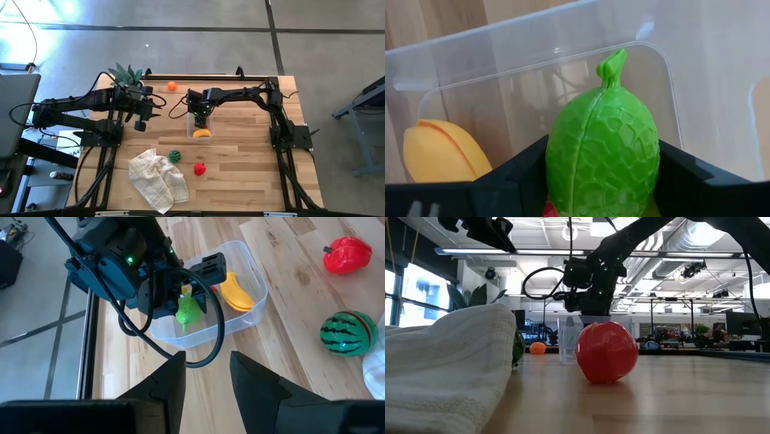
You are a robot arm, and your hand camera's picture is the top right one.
How far is it from the fingertips to the green bumpy fruit at (602, 160)?
A) 0.023 m
B) 0.013 m
C) 0.007 m
D) 0.042 m
Answer:
D
